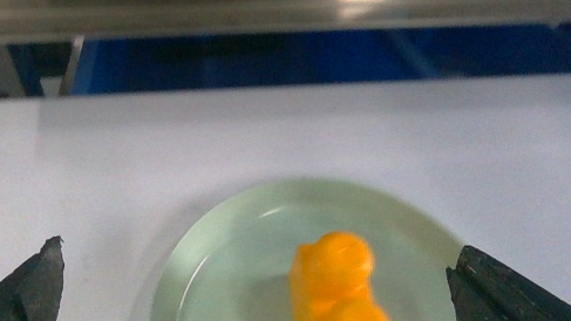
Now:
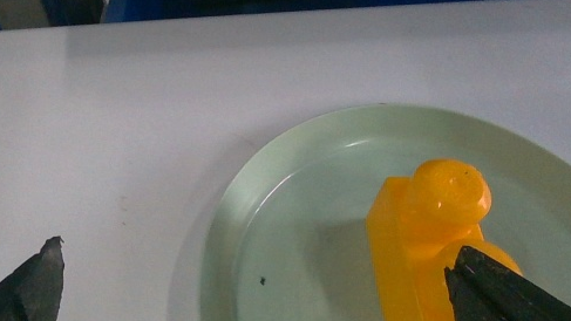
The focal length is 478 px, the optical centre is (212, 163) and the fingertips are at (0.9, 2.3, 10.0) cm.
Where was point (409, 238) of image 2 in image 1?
[314, 294]
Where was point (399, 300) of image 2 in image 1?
out of view
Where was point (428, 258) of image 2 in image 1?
[326, 311]
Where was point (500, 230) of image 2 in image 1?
[387, 284]
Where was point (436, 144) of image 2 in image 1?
[346, 212]
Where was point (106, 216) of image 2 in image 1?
[69, 272]
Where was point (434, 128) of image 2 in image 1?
[345, 199]
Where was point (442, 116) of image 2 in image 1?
[352, 190]
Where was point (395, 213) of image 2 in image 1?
[305, 274]
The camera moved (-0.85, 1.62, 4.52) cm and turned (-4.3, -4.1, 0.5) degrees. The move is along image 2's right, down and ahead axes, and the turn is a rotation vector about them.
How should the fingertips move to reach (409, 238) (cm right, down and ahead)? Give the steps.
Match in image 1: (314, 294)
Lens distortion: small
With the camera's turn undone = (314, 294) rotated by (4.3, 4.1, -0.5) degrees = (349, 257)
Shift in x = 349 - 409 = -60 px
Pixels from centre = 349 - 212 = 137 px
Depth = (focal length * move right - pixels from centre * move ahead) / shift = (478 * (-0.85) - 137 * 4.52) / (-60) = (-406.3 - 619.24) / (-60) = -1025.54 / (-60) = 17.1 cm
Right of the camera = (x - centre x) * depth / focal length = (409 - 212) * 17.1 / 478 = 7.0 cm
Down from the camera = (y - centre y) * depth / focal length = (238 - 163) * 17.1 / 478 = 2.7 cm
From the fingertips = (right, down, depth) - fingertips = (7.0, 2.7, 17.1) - (0.9, 2.3, 10.0) = (6.1, 0.4, 7.1) cm
Between the fingers? no
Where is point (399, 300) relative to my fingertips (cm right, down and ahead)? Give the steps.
Match in image 1: out of view, so can't triangulate
Depth by eye ≈ 17.5 cm
Right of the camera = (x - centre x) * depth / focal length = (399 - 212) * 17.5 / 478 = 6.8 cm
Down from the camera = (y - centre y) * depth / focal length = (300 - 163) * 17.5 / 478 = 5.0 cm
From the fingertips = (right, down, depth) - fingertips = (6.8, 5.0, 17.5) - (0.9, 2.3, 10.0) = (5.9, 2.7, 7.5) cm
Between the fingers? no
